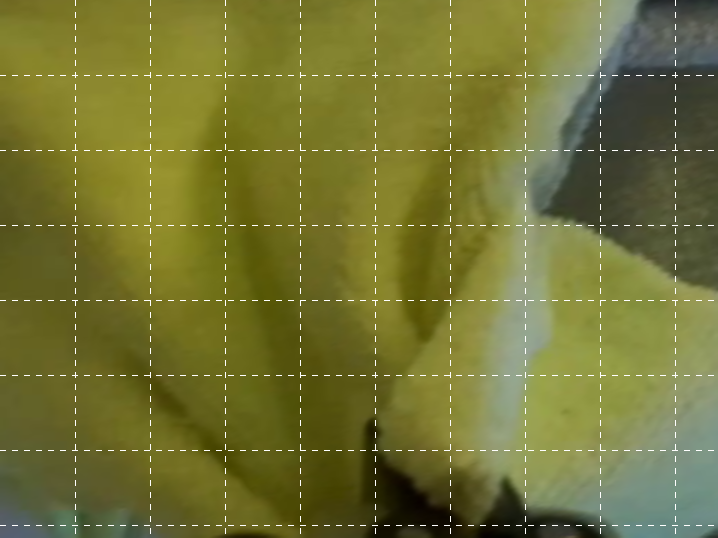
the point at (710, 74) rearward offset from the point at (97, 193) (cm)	11
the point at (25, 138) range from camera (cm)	17
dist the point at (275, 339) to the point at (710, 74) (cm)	16
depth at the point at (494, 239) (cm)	15
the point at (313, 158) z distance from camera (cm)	16
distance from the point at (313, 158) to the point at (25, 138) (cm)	5
